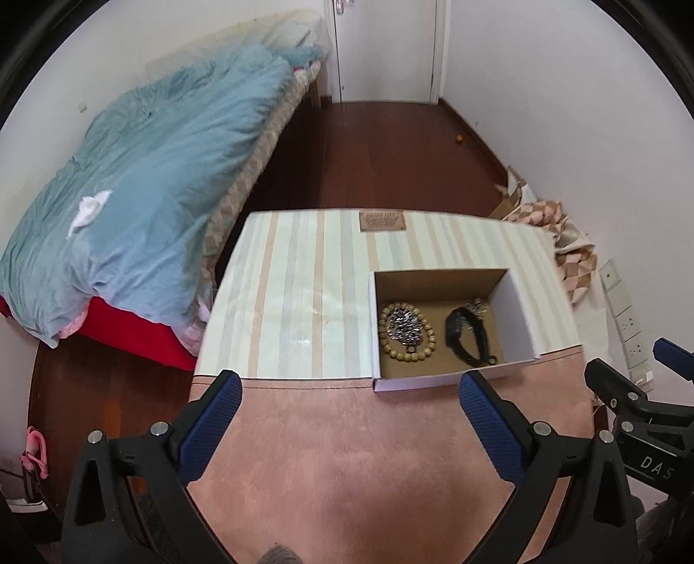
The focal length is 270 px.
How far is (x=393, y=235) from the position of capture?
16.22 inches

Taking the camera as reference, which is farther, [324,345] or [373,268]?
[373,268]

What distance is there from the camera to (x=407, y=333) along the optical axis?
321 millimetres

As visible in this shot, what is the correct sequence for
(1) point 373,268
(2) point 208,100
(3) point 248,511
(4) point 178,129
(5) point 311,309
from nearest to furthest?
(3) point 248,511 < (5) point 311,309 < (1) point 373,268 < (4) point 178,129 < (2) point 208,100

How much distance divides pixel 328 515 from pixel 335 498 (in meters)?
0.023

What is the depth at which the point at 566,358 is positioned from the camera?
0.940 feet

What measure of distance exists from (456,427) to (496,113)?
5.229 feet

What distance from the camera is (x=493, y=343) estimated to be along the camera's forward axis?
1.014 ft

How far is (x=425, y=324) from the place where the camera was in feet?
1.068

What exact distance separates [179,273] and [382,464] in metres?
0.372

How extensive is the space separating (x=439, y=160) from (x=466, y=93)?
0.739m

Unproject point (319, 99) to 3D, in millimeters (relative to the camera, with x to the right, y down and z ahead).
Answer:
(-250, -1634, 1781)

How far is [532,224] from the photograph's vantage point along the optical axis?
65.9 cm

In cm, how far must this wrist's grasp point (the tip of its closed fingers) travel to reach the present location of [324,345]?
19.7

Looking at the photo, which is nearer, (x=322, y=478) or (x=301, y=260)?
(x=322, y=478)

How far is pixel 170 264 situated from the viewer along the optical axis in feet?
1.063

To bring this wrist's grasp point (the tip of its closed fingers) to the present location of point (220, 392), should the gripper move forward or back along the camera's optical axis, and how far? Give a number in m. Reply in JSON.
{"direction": "back", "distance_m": 0.043}

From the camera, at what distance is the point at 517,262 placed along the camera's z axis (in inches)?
14.86

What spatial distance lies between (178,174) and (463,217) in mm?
498

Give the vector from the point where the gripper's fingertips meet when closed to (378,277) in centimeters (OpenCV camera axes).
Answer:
(3.3, -5.4, 16.8)

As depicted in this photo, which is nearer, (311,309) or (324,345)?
(324,345)

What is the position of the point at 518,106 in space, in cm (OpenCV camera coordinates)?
(83.1, -92.7, 86.0)

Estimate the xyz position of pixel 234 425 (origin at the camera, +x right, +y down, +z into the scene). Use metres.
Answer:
(-0.139, 0.158, 0.272)

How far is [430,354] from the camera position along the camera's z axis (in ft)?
0.996

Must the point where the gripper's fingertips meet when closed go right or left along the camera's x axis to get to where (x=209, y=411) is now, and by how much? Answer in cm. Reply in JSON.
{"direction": "left", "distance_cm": 4.9}

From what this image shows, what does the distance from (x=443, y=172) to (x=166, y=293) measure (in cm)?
135.5

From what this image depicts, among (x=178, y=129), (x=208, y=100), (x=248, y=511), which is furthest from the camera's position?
(x=208, y=100)
